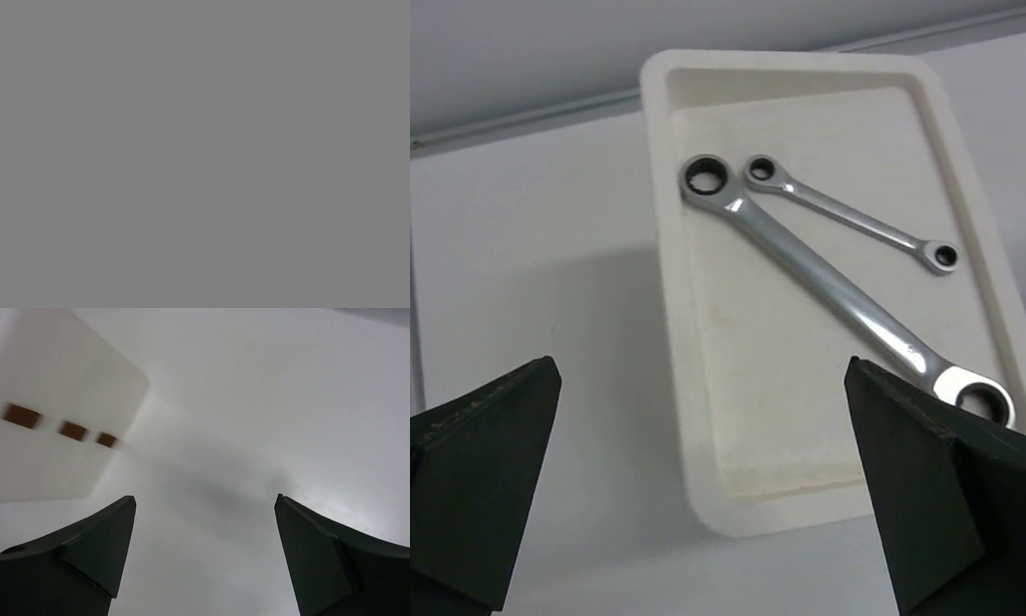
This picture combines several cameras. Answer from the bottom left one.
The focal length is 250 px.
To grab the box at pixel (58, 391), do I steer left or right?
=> left
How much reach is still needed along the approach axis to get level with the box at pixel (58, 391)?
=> approx. 19.8 cm
